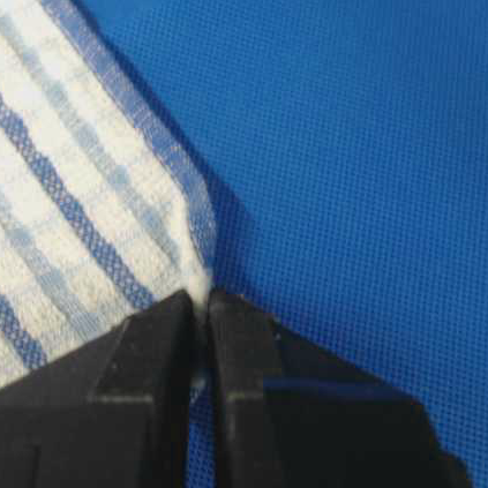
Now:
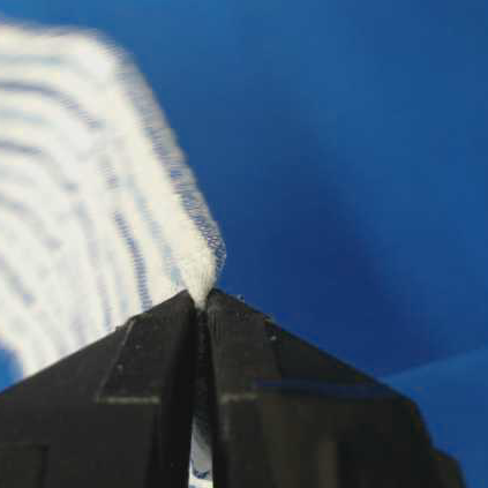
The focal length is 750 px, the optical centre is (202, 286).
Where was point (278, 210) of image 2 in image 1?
out of view
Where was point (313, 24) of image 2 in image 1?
out of view
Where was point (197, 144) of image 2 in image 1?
out of view
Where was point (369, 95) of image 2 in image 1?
out of view
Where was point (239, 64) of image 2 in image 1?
out of view
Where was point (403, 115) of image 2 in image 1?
out of view
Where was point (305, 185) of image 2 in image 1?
out of view
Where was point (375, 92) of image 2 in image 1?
out of view
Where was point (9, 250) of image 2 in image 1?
out of view
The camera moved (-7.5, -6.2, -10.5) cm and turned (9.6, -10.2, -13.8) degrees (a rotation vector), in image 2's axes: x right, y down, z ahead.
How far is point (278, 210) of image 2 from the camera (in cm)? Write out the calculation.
In image 1: out of view, so can't triangulate
Depth ≈ 34.5 cm
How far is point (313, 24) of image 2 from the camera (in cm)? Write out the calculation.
In image 1: out of view, so can't triangulate
Depth ≈ 39.6 cm
